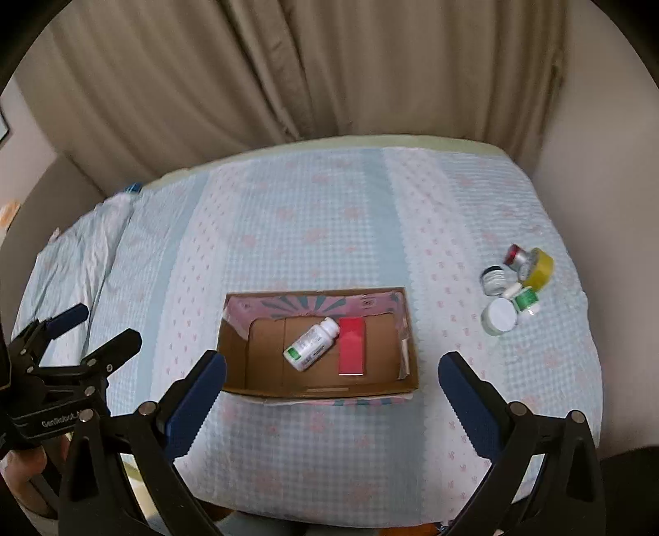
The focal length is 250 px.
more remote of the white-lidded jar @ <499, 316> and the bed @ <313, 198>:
the bed
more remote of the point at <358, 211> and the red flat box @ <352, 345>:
the point at <358, 211>
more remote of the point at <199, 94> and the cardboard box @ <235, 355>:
the point at <199, 94>
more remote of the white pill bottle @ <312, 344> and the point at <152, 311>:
the point at <152, 311>
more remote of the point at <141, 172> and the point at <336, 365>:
the point at <141, 172>
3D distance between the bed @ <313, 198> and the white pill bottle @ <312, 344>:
0.384 m
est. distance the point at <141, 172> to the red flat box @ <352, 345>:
1.141 m
